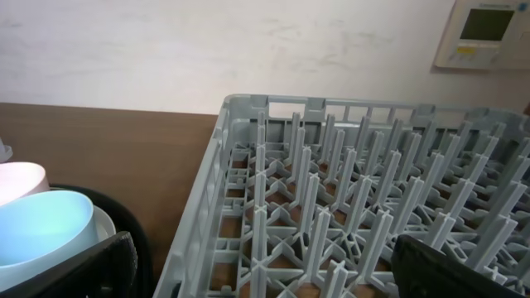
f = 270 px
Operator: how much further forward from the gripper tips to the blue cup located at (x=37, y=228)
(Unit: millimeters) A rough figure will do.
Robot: 92
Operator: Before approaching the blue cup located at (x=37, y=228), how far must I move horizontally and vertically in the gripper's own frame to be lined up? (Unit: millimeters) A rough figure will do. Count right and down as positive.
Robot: -178, 74
